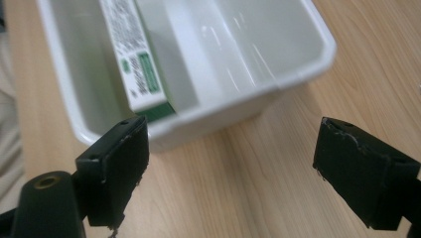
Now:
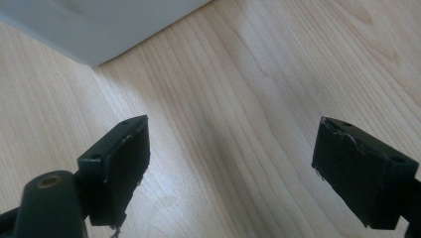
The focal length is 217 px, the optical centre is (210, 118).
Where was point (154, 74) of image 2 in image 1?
[190, 162]
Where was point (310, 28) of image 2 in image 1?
[298, 148]
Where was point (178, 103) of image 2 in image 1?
[203, 185]
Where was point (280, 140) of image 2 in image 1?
[268, 224]
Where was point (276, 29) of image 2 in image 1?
[276, 144]
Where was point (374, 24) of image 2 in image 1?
hidden
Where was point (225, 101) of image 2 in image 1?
[235, 190]
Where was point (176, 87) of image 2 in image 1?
[204, 174]
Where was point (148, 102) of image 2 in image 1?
[183, 181]
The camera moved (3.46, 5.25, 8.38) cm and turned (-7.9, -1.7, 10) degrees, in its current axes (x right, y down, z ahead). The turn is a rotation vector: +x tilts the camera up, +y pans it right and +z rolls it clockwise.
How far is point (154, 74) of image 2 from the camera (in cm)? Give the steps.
Match in image 1: (190, 162)
Lens distortion: small
With the camera's turn undone = (190, 162) rotated by (7.9, 1.7, -10) degrees = (202, 134)
Disparity in y = 134 - 74 = 60 px
Pixels from centre = 134 - 118 = 16 px
Depth = (focal length × move down - pixels from centre × move ahead) / disparity = (217 × 5.25 - 16 × 8.38) / 60 = (1139.25 - 134.08) / 60 = 1005.17 / 60 = 16.8 cm
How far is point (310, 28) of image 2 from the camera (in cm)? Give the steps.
Match in image 1: (298, 148)
Lens distortion: small
With the camera's turn undone = (298, 148) rotated by (7.9, 1.7, -10) degrees = (306, 102)
Disparity in y = 102 - 28 = 74 px
Pixels from centre = 102 - 118 = -16 px
Depth = (focal length × move down - pixels from centre × move ahead) / disparity = (217 × 5.25 - (-16) × 8.38) / 74 = (1139.25 - (-134.08)) / 74 = 1273.33 / 74 = 17.2 cm
